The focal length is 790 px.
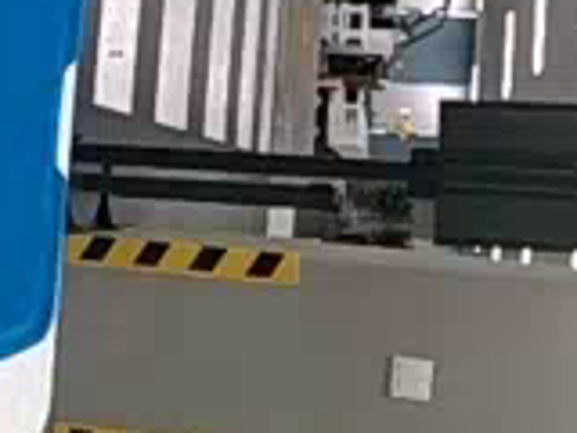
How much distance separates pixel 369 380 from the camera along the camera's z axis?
8.268ft

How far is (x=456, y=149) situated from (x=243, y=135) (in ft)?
13.291

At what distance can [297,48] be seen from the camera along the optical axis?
7712 mm

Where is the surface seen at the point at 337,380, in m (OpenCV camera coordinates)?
(0.151, 0.513, 2.533)

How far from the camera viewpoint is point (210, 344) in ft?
8.468

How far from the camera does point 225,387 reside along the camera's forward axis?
2577mm

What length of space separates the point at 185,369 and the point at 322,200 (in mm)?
710

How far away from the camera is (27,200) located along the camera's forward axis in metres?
0.557

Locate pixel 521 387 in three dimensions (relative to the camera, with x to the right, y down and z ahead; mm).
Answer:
(708, 519, 2463)

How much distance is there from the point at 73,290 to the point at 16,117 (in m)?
2.173

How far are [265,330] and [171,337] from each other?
0.311 meters

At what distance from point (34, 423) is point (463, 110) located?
52.39 inches

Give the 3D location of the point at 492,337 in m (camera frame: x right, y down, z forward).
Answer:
(0.625, 0.368, 2.471)

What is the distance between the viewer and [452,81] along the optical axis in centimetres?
889.2

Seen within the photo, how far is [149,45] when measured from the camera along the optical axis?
3334 mm

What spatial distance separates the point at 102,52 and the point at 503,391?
5.862ft

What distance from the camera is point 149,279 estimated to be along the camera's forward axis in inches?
102.56

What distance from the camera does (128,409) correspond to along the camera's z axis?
8.588ft
